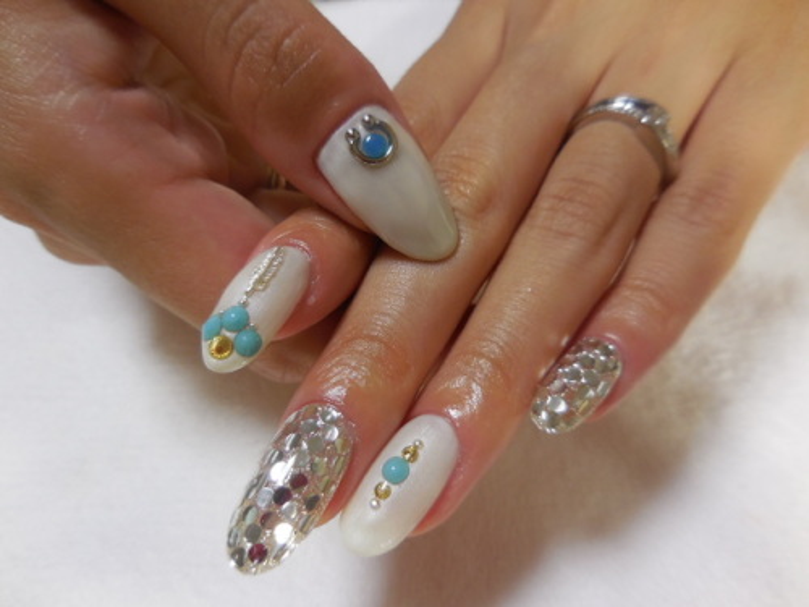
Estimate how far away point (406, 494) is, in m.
0.080
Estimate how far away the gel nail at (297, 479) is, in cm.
8.0
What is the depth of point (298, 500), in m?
0.078
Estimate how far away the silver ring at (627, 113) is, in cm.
10.2
